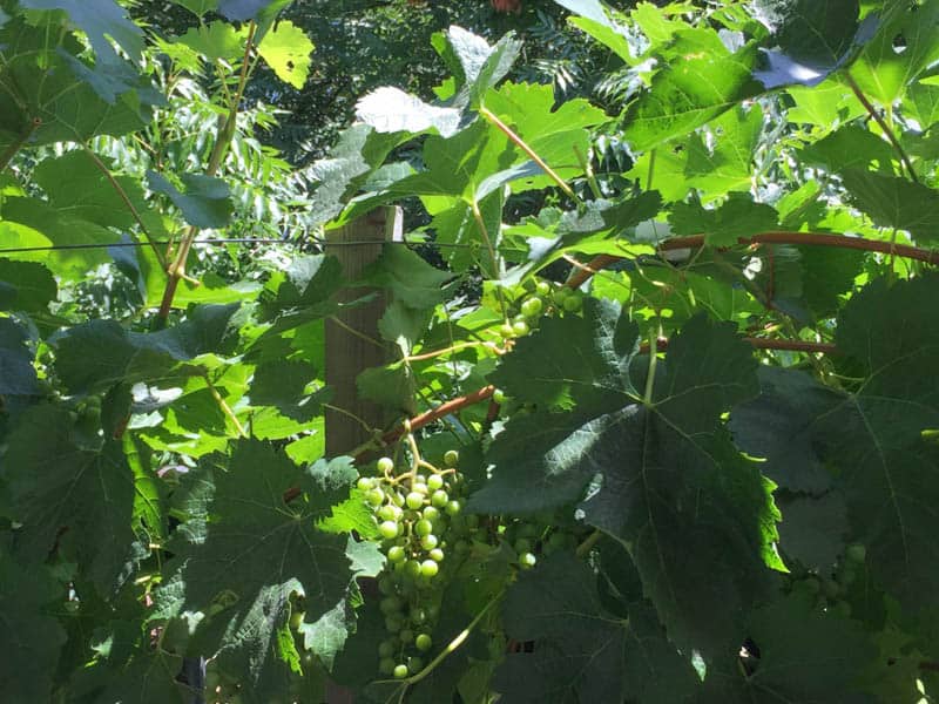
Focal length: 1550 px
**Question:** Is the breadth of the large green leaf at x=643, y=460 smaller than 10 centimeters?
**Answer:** no

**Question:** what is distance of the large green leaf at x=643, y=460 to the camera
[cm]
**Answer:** 92.8

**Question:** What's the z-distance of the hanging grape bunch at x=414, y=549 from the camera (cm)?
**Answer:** 102.3

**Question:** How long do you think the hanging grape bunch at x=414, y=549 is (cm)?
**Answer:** 16.0

